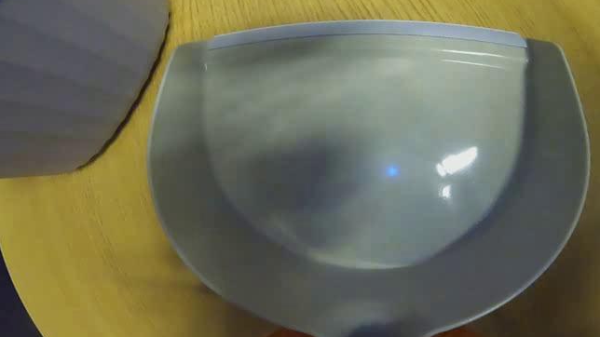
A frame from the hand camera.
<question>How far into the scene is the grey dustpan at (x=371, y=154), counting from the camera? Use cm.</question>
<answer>About 13.5 centimetres</answer>
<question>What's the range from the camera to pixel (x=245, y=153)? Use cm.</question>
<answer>About 14.7 centimetres</answer>
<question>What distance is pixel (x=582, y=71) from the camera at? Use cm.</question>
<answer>About 11.5 centimetres</answer>
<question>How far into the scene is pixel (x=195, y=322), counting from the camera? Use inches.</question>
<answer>About 6.4 inches</answer>
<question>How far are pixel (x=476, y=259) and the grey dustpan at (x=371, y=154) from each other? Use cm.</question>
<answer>About 7.4 centimetres</answer>
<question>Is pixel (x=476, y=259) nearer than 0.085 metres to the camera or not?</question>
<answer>No</answer>
